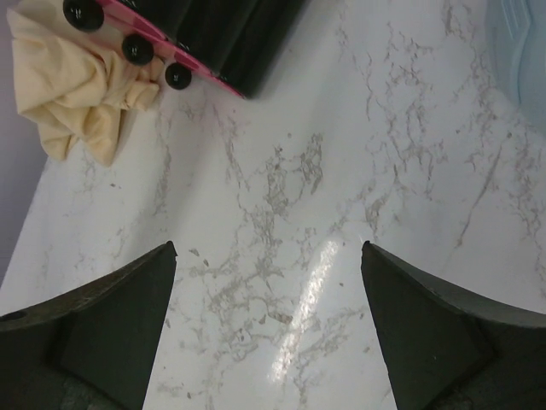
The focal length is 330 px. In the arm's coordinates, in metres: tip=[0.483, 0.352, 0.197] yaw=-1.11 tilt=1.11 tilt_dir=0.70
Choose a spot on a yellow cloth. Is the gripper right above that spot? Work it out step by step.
Yellow cloth: at (74, 89)
Going straight down, the gripper lands at: (352, 260)
Offset right in the image ~ -0.288 m
Offset up in the image ~ 0.196 m
Image right, in the arm's axes = (cos(yaw), sin(yaw)) = (cos(-1.11), sin(-1.11)) = (0.445, -0.896)
Image up, in the arm's axes = (-sin(yaw), cos(yaw)) = (0.896, 0.445)
Move = offset right * image right + offset up * image up = -0.288 * (0.445, -0.896) + 0.196 * (0.896, 0.445) = (0.047, 0.345) m
Target = tip + move = (0.483, 0.352) + (0.047, 0.345) = (0.530, 0.697) m
Length of the move = sqrt(0.047**2 + 0.345**2) = 0.348 m
Lined up (within 0.02 m)? 0.348 >= 0.02, so no
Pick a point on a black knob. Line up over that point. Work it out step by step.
Black knob: at (84, 14)
Going straight down, the gripper lands at: (352, 260)
Offset right in the image ~ -0.175 m
Offset up in the image ~ 0.200 m
Image right, in the arm's axes = (cos(yaw), sin(yaw)) = (cos(-1.11), sin(-1.11)) = (0.445, -0.896)
Image up, in the arm's axes = (-sin(yaw), cos(yaw)) = (0.896, 0.445)
Move = offset right * image right + offset up * image up = -0.175 * (0.445, -0.896) + 0.200 * (0.896, 0.445) = (0.101, 0.246) m
Target = tip + move = (0.483, 0.352) + (0.101, 0.246) = (0.584, 0.598) m
Length of the move = sqrt(0.101**2 + 0.246**2) = 0.266 m
Lined up already (within 0.02 m)? 0.266 >= 0.02, so no
